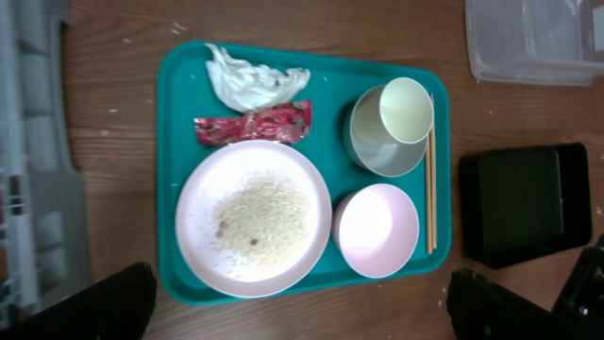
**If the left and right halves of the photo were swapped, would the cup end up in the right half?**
no

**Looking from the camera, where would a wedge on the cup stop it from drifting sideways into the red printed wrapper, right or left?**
left

